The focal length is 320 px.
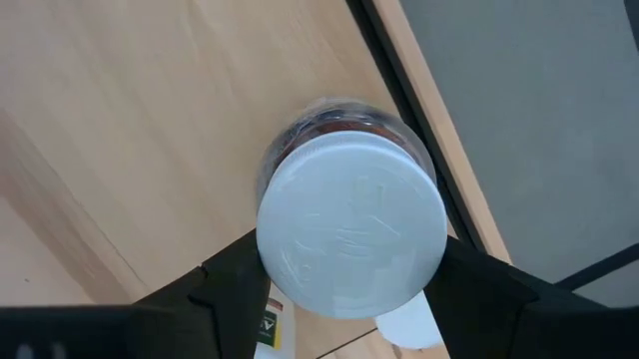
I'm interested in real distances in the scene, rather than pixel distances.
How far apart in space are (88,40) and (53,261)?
0.592ft

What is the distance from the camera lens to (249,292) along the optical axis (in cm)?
7.9

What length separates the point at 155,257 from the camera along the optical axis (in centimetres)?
21.0

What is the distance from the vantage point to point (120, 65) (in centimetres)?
18.1

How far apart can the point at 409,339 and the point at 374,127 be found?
0.115 metres

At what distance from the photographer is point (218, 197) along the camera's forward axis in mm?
202

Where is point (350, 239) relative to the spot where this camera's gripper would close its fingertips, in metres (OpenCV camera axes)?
(-0.002, -0.004, -0.025)

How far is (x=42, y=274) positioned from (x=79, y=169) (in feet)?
0.416

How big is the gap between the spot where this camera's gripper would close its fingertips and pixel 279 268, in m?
0.031

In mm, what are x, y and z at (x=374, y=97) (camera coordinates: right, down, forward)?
(34, -50, 193)

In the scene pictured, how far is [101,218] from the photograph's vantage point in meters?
0.203

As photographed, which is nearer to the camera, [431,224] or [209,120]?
[431,224]

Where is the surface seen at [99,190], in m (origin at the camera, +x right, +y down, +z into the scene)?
(-0.135, 0.005, 0.198)

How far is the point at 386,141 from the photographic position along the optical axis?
85 mm

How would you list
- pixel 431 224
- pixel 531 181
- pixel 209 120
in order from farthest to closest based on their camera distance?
1. pixel 531 181
2. pixel 209 120
3. pixel 431 224

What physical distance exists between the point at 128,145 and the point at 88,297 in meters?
0.155

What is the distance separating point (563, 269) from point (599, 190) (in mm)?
296

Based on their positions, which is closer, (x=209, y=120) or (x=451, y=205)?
(x=209, y=120)

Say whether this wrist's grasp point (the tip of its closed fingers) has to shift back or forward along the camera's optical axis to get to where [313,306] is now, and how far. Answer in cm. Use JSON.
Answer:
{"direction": "back", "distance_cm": 2.0}

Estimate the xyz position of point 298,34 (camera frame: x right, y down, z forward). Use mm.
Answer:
(-11, -83, 181)

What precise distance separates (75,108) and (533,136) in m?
1.169

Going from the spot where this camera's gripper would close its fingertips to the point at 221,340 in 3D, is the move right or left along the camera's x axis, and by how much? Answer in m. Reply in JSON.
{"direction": "left", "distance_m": 0.030}

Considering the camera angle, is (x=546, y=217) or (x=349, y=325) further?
(x=546, y=217)

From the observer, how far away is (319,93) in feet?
0.623

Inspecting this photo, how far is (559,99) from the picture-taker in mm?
987

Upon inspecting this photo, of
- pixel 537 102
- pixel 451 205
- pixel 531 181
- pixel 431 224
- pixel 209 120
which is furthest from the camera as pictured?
pixel 531 181

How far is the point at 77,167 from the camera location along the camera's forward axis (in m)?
0.194
